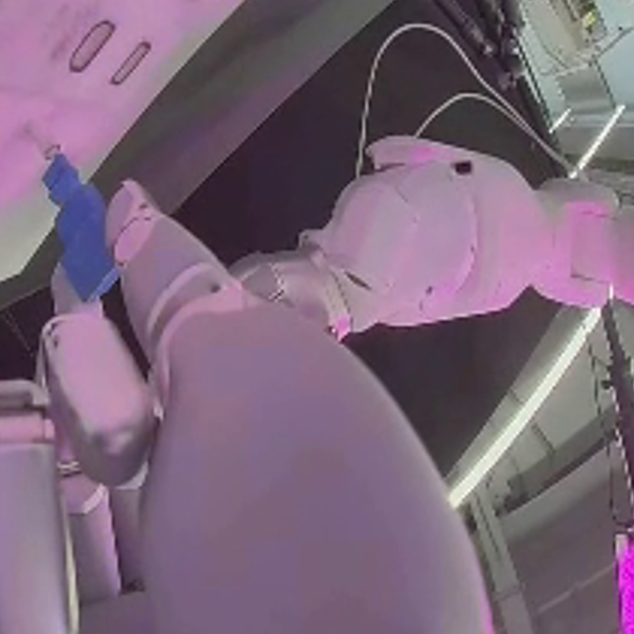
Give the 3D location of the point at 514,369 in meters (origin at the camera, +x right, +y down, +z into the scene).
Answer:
(0.723, 0.140, 1.432)

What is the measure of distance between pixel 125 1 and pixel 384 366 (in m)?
1.146

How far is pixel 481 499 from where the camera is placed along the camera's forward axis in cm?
272.4

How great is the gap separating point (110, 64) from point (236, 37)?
145 millimetres

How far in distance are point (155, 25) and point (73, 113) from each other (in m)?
0.059

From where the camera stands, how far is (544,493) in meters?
2.894

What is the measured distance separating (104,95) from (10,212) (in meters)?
0.093

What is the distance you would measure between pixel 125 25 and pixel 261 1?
5.45 inches

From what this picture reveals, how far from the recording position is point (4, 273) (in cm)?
25.9

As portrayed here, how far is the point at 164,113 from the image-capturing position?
0.961 ft

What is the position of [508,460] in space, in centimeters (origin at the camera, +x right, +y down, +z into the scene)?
(150.2, 82.8, 296.9)

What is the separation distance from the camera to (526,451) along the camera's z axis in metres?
3.005

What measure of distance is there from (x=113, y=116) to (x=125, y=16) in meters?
0.093

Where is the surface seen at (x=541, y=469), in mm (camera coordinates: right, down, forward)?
(1841, 909, 3026)

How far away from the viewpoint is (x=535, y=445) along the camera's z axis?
9.916 feet

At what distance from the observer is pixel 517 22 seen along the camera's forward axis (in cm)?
59.7

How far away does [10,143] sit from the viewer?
0.483ft

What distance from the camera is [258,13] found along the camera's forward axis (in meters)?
0.269
